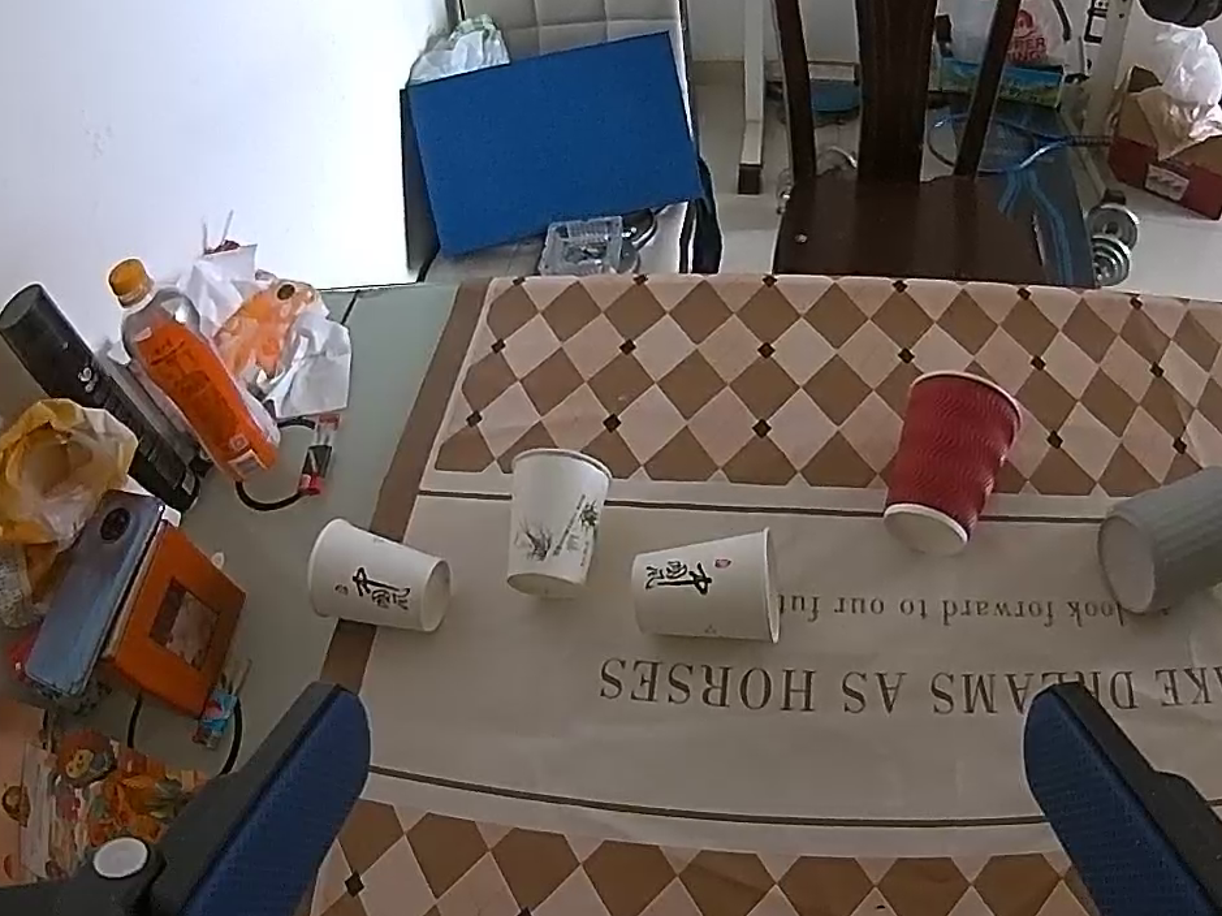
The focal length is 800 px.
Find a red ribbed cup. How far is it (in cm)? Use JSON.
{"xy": [950, 458], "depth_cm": 53.1}
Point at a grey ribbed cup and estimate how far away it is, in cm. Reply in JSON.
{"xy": [1178, 536], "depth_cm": 46.3}
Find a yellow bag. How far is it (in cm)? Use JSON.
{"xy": [37, 469], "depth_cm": 46.1}
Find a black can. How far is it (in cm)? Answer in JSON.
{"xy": [63, 351], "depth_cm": 47.0}
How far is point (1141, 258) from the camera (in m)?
1.788
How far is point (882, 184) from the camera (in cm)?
136.2
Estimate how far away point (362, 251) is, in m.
1.057
